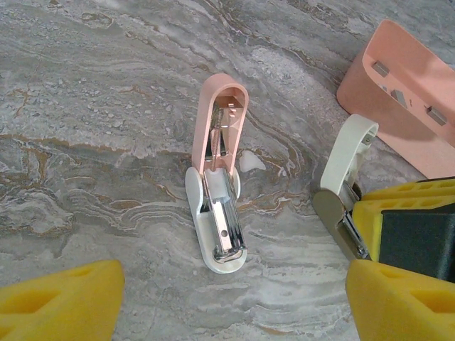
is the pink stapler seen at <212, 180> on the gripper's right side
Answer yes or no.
no
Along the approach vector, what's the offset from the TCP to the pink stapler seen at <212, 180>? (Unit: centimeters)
8.1
